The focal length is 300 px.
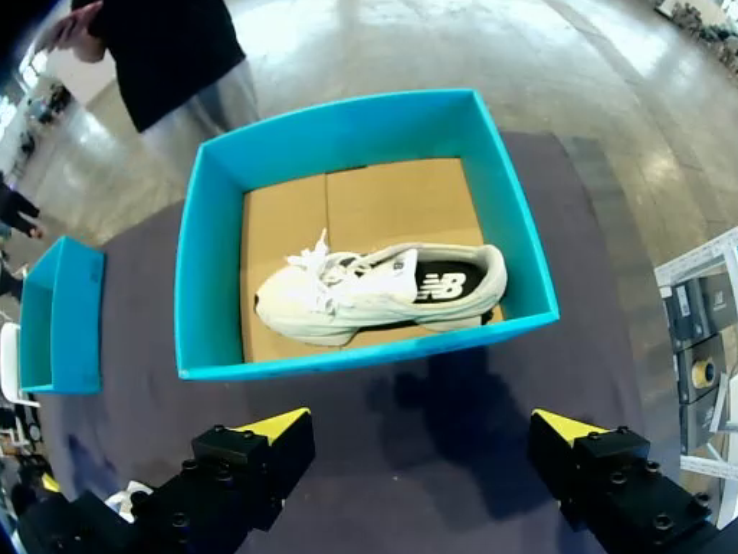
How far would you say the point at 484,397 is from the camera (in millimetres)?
336

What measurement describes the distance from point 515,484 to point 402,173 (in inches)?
18.64

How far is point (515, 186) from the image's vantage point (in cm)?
26.8

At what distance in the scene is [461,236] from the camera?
400mm

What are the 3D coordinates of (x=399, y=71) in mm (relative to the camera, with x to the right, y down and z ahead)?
(130, -1354, 1653)

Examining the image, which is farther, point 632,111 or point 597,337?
point 632,111

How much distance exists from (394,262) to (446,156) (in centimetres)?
24.5

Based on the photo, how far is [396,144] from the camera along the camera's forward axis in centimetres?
40.7

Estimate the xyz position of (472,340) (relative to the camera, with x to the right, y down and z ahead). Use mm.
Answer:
(89, 54, 246)

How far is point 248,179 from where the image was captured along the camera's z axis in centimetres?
43.4

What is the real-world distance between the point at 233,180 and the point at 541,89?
203.2 cm

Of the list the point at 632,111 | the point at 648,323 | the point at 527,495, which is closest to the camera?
the point at 527,495

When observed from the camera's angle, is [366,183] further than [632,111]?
No

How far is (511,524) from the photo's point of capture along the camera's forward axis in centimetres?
27.4

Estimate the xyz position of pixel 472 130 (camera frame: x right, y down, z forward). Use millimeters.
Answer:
(126, -196, 347)

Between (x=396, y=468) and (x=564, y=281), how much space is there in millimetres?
346

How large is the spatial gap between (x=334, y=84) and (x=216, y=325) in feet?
6.115

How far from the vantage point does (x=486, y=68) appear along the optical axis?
5.255ft

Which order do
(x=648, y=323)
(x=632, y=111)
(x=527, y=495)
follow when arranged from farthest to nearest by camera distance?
(x=632, y=111), (x=648, y=323), (x=527, y=495)

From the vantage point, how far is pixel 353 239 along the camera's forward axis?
0.418m

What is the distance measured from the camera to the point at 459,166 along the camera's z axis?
43.3cm

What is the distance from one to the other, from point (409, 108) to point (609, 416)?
508 mm

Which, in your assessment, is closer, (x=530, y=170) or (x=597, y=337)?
(x=597, y=337)
